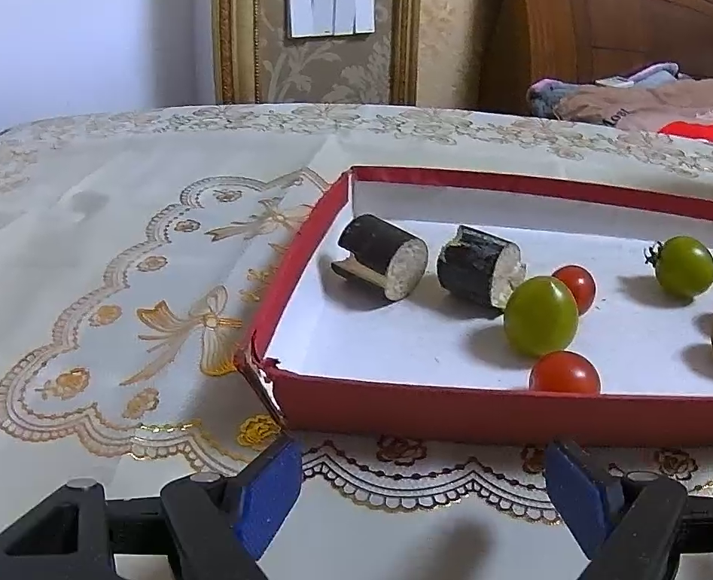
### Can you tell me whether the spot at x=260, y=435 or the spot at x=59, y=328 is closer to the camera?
the spot at x=260, y=435

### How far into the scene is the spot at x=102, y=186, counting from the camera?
43.5 centimetres

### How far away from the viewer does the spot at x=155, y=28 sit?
84.0 centimetres

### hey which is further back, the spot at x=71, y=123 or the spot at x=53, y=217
the spot at x=71, y=123

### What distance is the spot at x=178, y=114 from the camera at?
63.3 centimetres

